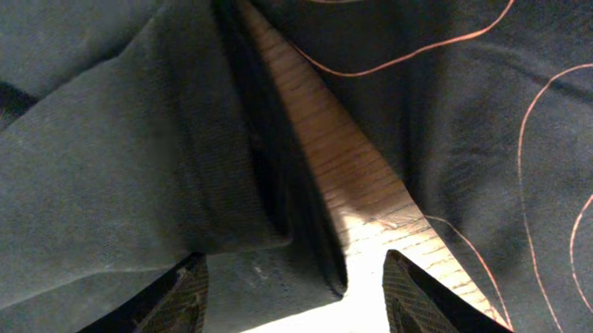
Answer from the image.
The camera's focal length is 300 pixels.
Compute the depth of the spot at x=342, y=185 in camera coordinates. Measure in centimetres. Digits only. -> 10.8
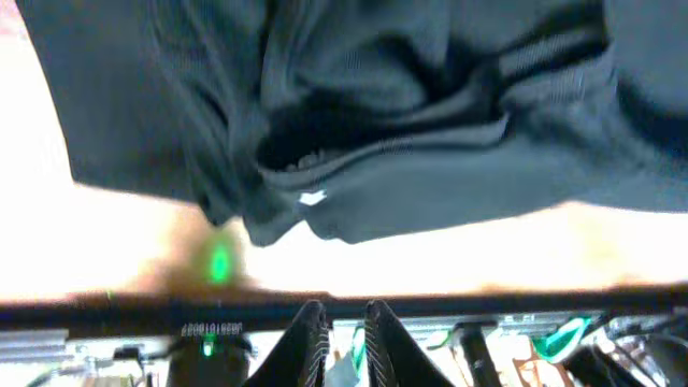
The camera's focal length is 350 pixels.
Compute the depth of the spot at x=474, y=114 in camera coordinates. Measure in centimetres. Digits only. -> 14.2
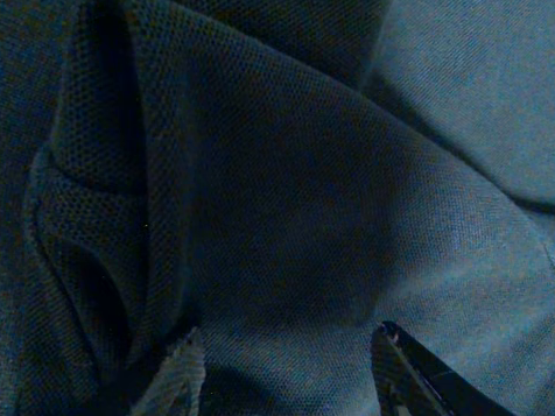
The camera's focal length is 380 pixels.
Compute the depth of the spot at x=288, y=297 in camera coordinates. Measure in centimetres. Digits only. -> 10.5
